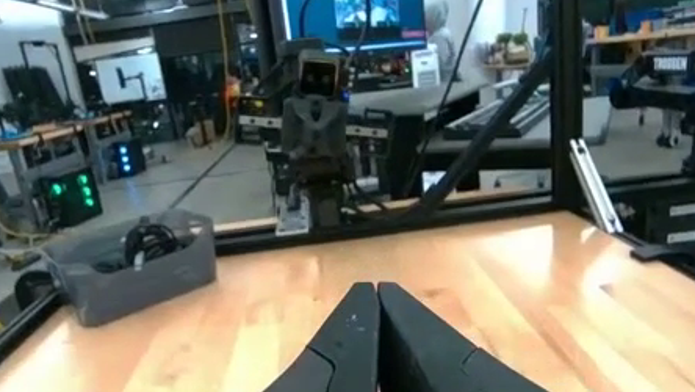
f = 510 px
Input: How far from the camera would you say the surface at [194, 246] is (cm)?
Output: 63 cm
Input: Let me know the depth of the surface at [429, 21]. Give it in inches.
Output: 64 in
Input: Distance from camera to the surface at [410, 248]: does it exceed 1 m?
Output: no
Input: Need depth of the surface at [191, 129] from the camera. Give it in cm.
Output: 585 cm
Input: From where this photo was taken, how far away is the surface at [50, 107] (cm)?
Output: 513 cm
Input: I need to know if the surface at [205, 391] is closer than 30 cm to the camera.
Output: no
